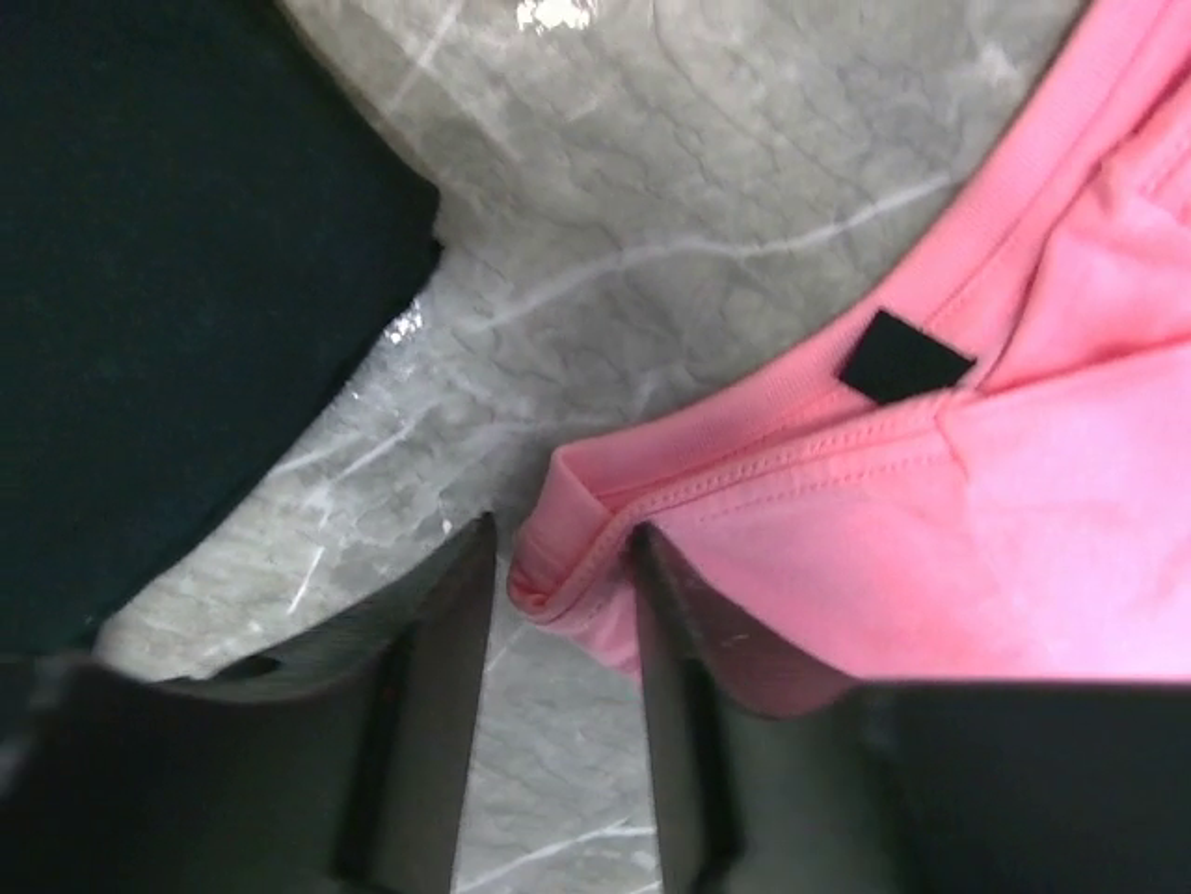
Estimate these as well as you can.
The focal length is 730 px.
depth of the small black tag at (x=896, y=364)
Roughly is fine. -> Approximately 14 centimetres.
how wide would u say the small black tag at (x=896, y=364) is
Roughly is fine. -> I'd put it at 2 centimetres.
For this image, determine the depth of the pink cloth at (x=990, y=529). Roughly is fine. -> 15 centimetres.
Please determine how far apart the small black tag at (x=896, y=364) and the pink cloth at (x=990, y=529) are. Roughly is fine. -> Approximately 4 centimetres.
